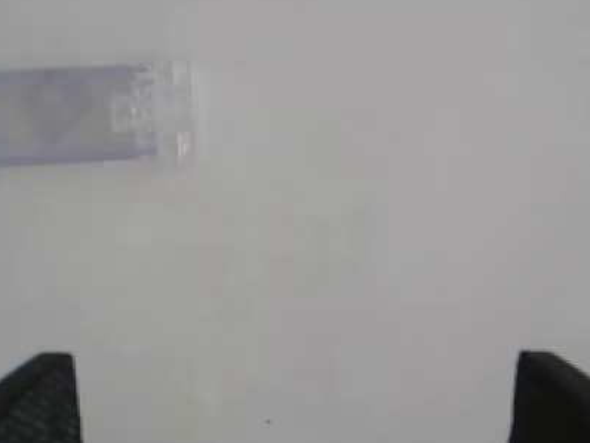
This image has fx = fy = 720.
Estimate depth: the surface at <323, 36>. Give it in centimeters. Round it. Around 27 centimeters
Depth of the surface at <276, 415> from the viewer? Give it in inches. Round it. Around 11 inches
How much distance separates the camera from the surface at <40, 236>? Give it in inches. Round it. Around 10 inches
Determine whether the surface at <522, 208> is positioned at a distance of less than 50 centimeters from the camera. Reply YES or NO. YES
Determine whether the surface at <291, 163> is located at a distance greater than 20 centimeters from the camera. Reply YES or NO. YES
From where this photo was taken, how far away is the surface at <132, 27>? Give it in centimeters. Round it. Around 27 centimeters
